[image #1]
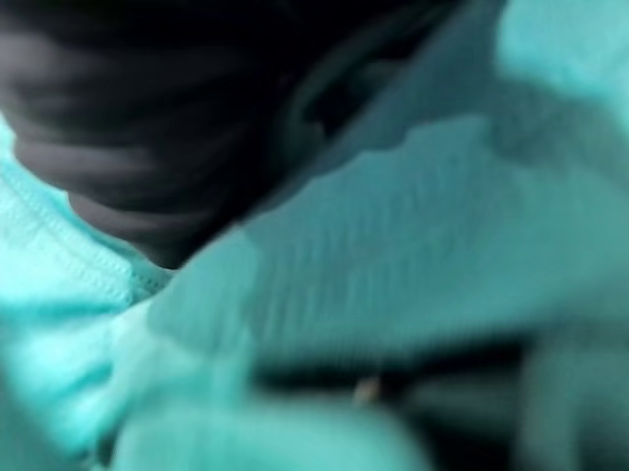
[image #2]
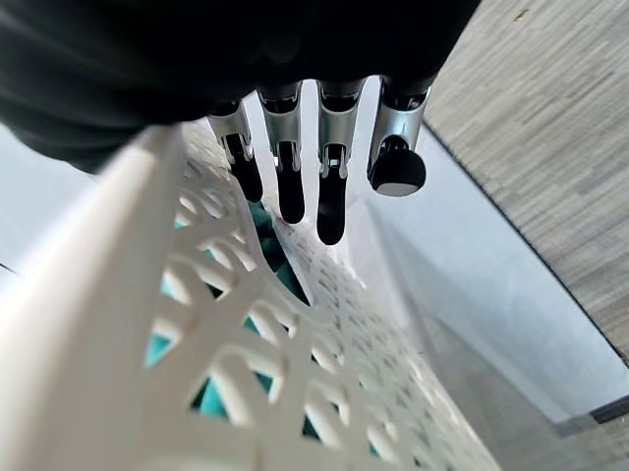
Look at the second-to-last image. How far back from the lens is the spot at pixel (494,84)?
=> 69mm
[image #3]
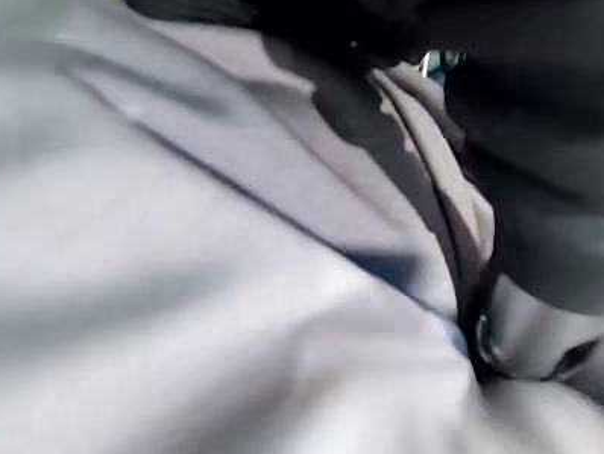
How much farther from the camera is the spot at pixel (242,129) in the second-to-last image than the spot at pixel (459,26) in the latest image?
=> 89mm
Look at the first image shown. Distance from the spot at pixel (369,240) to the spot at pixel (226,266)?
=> 31mm
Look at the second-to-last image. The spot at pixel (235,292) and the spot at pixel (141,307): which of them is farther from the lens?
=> the spot at pixel (235,292)
